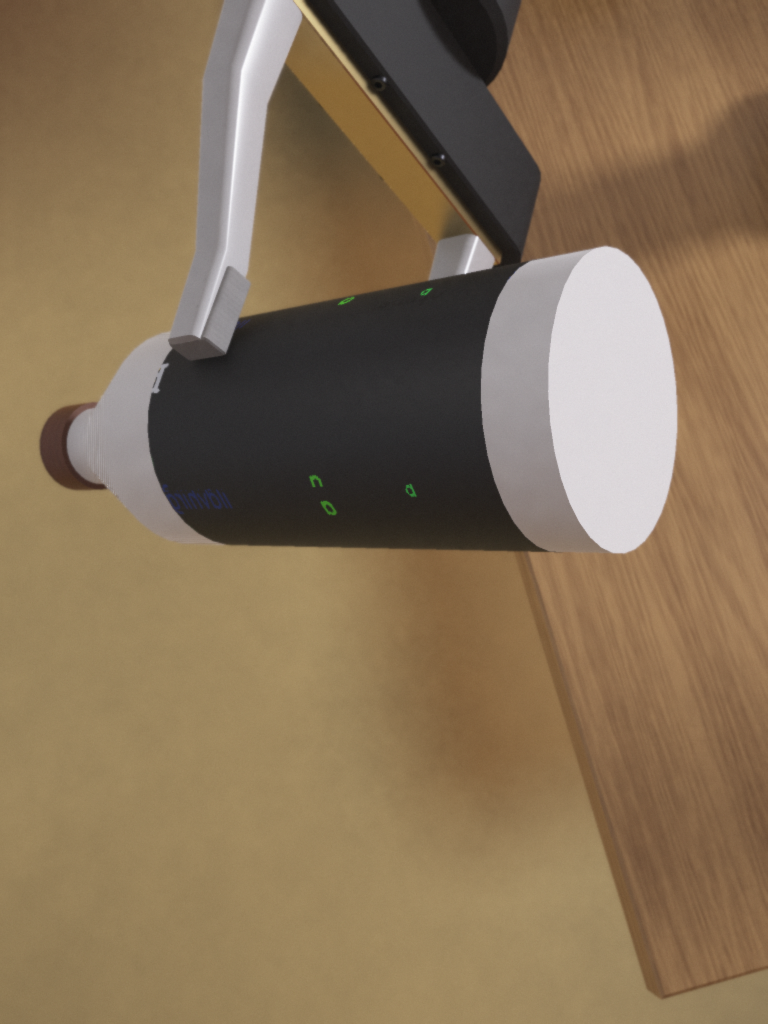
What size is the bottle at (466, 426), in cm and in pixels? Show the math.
Real size ≈ 15.5 cm
Opposite edges: (113, 493), (675, 388)
Apparent size = √((675 − 113)² + (493 − 388)²) = 572 px
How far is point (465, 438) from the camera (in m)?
0.190
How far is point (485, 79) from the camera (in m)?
0.323
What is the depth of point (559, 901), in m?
1.299
